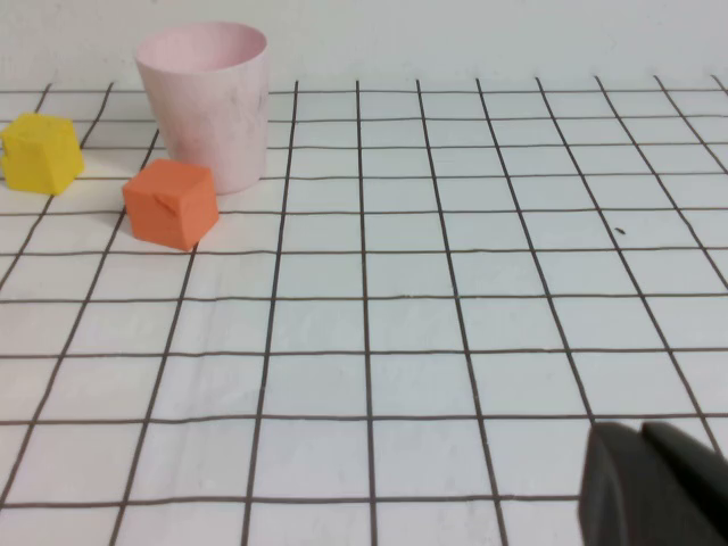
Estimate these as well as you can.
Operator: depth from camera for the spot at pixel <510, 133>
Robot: About 47.0 centimeters.
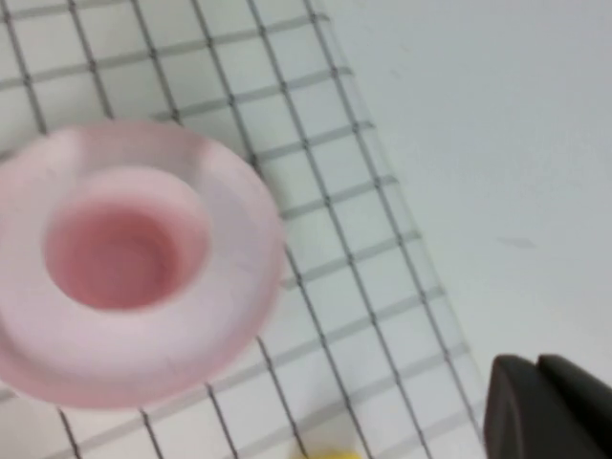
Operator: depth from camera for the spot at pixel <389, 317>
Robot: About 38.5 centimeters.
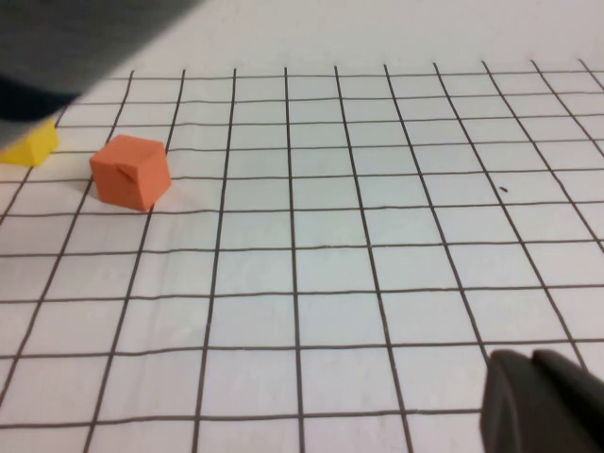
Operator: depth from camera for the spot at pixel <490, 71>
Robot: About 45.8 centimeters.
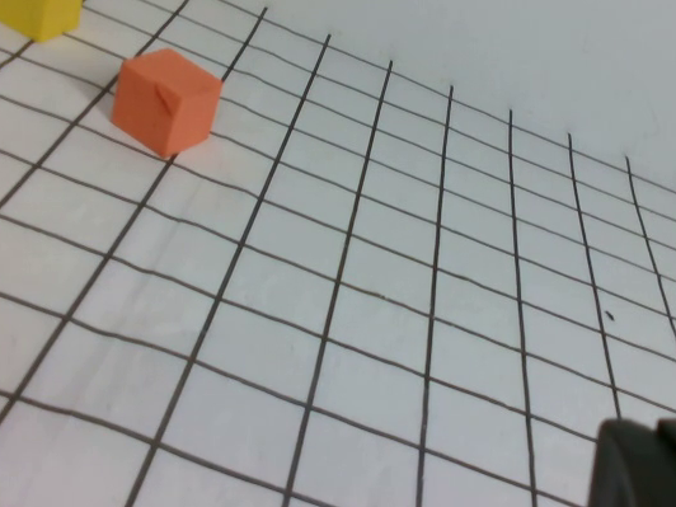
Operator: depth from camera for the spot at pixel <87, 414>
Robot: About 22.7 centimeters.
